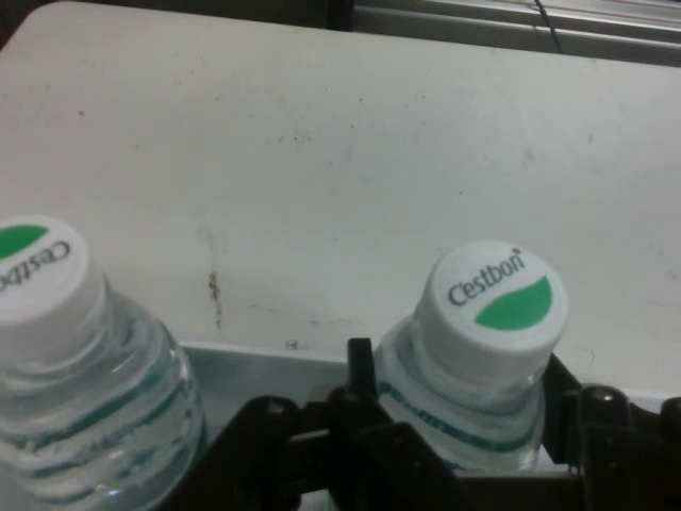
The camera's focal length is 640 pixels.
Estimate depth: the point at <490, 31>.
about 691 millimetres
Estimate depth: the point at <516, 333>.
about 142 millimetres
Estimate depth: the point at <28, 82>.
about 482 millimetres
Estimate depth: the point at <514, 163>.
about 449 millimetres
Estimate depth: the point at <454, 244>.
about 402 millimetres
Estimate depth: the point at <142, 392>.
about 179 millimetres
